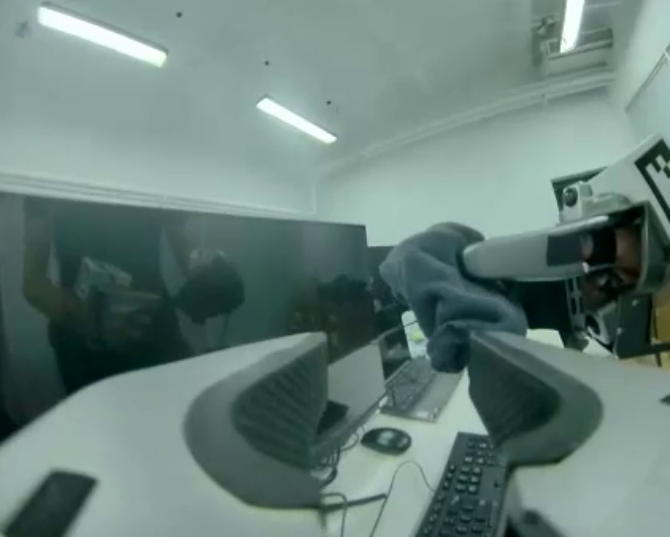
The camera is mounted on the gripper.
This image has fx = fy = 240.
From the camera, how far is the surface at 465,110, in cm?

262.0 cm.

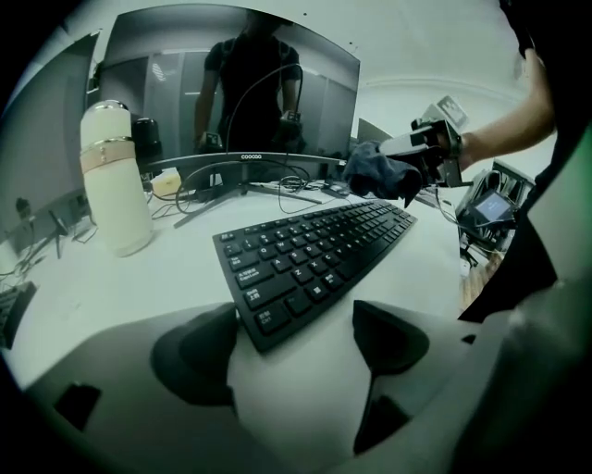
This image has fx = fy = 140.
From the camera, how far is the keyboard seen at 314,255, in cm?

13.4 cm.

